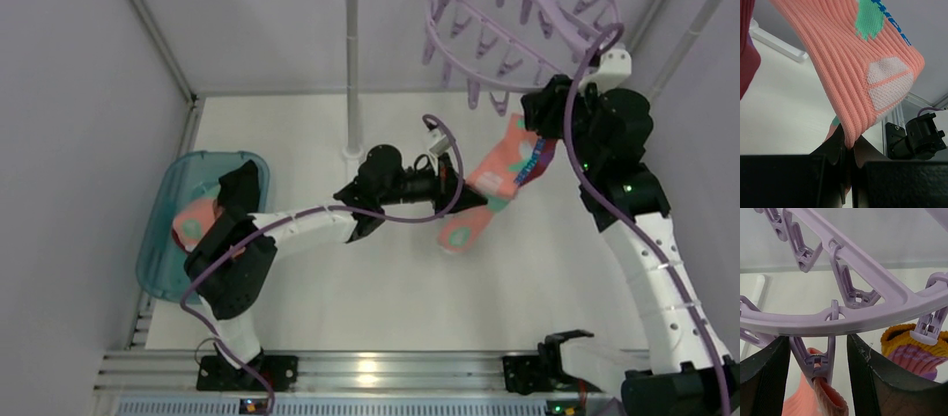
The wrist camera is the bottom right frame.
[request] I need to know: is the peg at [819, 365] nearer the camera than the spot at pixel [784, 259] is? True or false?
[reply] true
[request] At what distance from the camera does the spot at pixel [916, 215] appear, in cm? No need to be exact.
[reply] about 51 cm
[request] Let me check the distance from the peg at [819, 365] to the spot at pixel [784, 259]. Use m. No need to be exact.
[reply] about 0.60 m
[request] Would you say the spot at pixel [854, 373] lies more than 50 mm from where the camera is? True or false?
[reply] true
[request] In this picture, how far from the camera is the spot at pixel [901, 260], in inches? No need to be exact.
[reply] about 25 in
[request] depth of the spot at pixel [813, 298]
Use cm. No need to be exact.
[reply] about 62 cm
